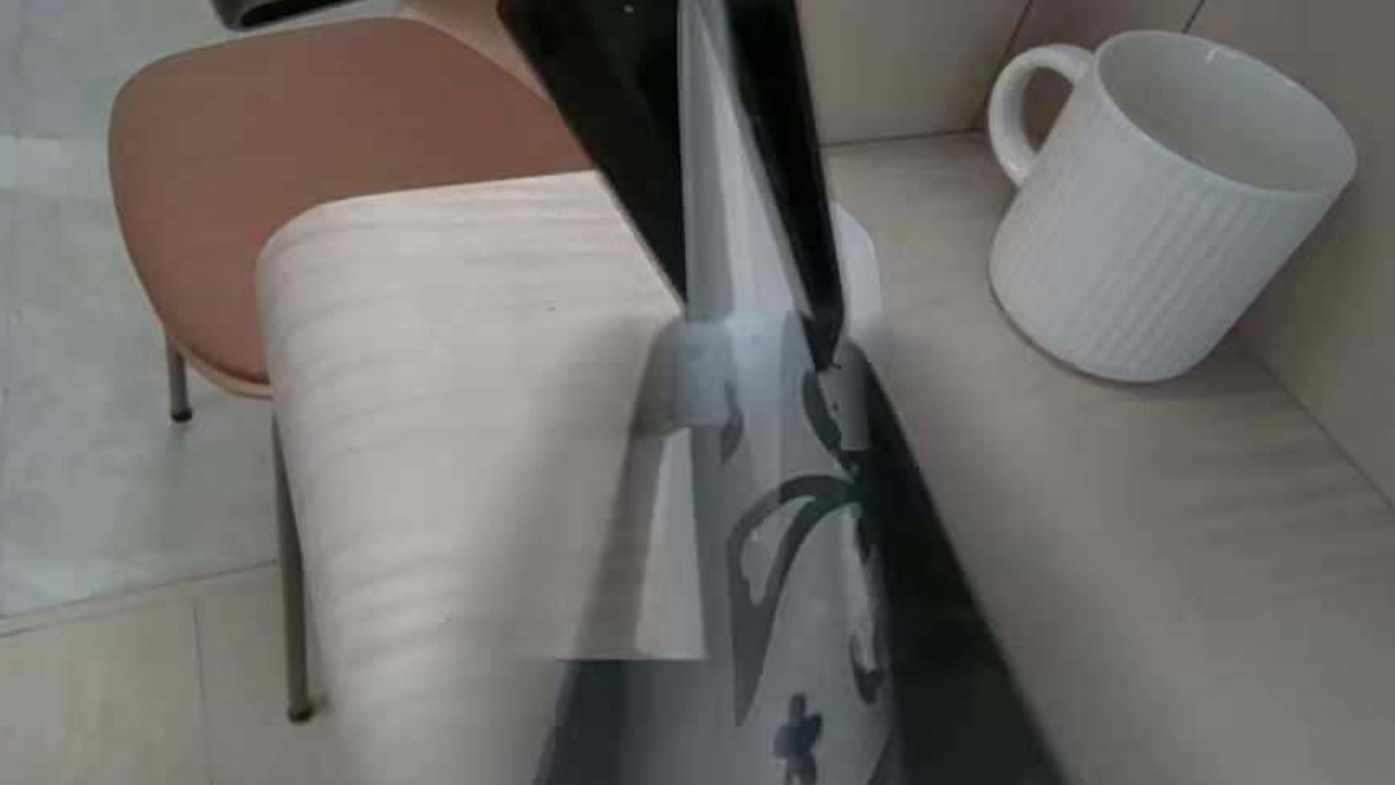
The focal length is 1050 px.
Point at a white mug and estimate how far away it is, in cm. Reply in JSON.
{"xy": [1189, 169], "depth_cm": 31.7}
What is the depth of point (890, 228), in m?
0.423
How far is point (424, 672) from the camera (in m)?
0.274
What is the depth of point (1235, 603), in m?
0.324
